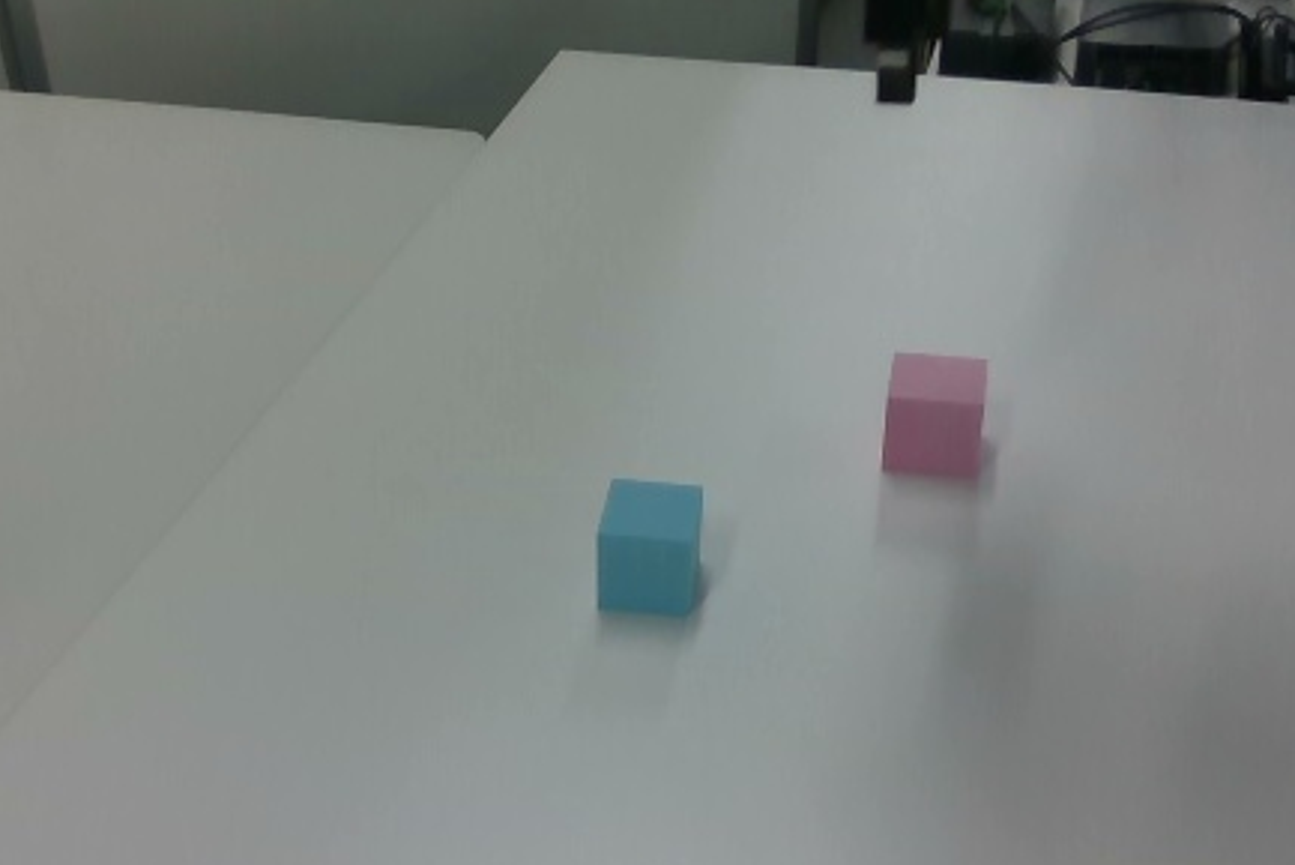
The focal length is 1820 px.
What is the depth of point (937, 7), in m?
1.098
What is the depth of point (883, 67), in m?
1.029
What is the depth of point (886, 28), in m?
0.999
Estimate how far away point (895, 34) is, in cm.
99.7
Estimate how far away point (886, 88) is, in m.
1.036
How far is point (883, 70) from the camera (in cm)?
103.0
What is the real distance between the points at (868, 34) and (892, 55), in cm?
3.0
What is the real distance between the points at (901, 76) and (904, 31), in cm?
3.9
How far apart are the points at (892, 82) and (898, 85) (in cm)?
0.4
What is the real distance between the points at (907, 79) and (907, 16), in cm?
5.2
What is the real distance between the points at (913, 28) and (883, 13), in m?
0.026
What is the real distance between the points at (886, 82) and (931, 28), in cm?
10.0
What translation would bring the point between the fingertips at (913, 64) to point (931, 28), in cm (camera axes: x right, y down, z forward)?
1.8, -2.9, 2.7
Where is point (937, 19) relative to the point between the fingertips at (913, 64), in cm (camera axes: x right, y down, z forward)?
2.0, -3.3, 2.2
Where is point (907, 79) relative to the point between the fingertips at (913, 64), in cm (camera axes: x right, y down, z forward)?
-1.5, 2.1, -4.6
